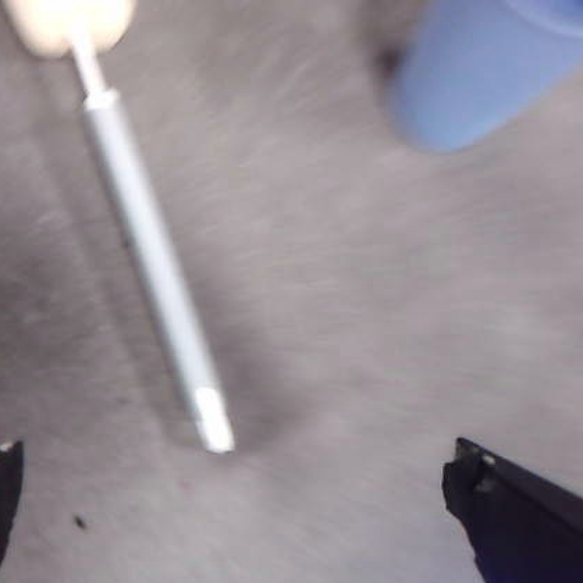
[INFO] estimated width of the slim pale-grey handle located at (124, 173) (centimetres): 2
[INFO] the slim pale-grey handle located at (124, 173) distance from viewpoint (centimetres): 28
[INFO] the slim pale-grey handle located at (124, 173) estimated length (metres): 0.17
